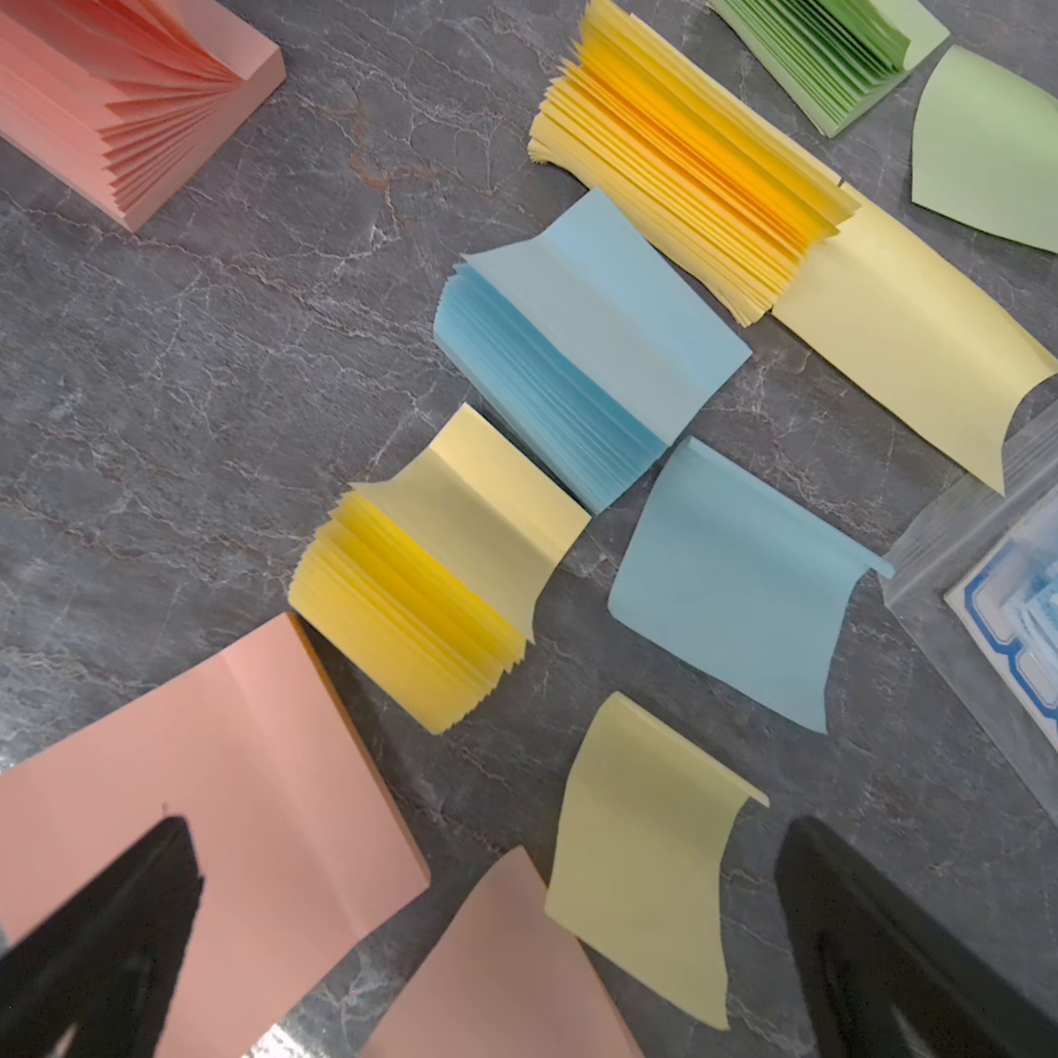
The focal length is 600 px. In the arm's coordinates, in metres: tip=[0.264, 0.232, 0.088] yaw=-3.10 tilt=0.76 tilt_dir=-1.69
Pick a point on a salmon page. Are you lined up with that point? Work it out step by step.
Salmon page: pixel (493, 970)
Going straight down, the gripper lands at: (443, 784)
Offset right in the picture ≈ 0.015 m
Offset up in the picture ≈ -0.045 m
Picture right, in the arm's axes = (cos(yaw), sin(yaw)) = (cos(-3.10), sin(-3.10)) = (-0.999, -0.042)
Picture up, in the arm's axes = (-sin(yaw), cos(yaw)) = (0.042, -0.999)
Move = offset right × picture right + offset up × picture up = 0.015 × (-0.999, -0.042) + (-0.045) × (0.042, -0.999) = (-0.017, 0.044) m
Target = tip + move = (0.264, 0.232) + (-0.017, 0.044) = (0.247, 0.276) m
Length of the move = √((-0.017)² + 0.044²) = 0.047 m
Lined up (within 0.02 m)? 0.047 ≥ 0.02, so no
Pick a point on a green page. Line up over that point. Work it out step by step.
Green page: pixel (999, 145)
Going straight down, the gripper lands at: (443, 784)
Offset right in the picture ≈ 0.248 m
Offset up in the picture ≈ 0.255 m
Picture right, in the arm's axes = (cos(yaw), sin(yaw)) = (cos(-3.10), sin(-3.10)) = (-0.999, -0.042)
Picture up, in the arm's axes = (-sin(yaw), cos(yaw)) = (0.042, -0.999)
Move = offset right × picture right + offset up × picture up = 0.248 × (-0.999, -0.042) + 0.255 × (0.042, -0.999) = (-0.237, -0.265) m
Target = tip + move = (0.264, 0.232) + (-0.237, -0.265) = (0.027, -0.033) m
Length of the move = √((-0.237)² + (-0.265)²) = 0.356 m
Lined up before the move (within 0.02 m)? 0.356 ≥ 0.02, so no
